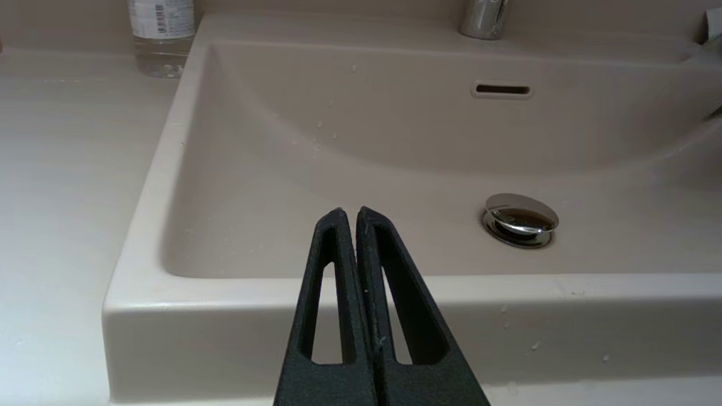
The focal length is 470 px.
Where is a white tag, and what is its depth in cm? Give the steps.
Pixel: (156, 26)
Edges: (129, 11), (193, 11)
Apparent span = 193 - 129 = 64 px
Real span ~ 6.2 cm
Depth = focal length * real span / apparent span = 470 * 6.2 / 64 = 45.5 cm
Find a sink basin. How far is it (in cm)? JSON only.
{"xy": [406, 119], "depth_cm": 48.6}
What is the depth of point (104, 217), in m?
0.305
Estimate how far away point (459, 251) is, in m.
0.409
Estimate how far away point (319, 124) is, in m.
0.477
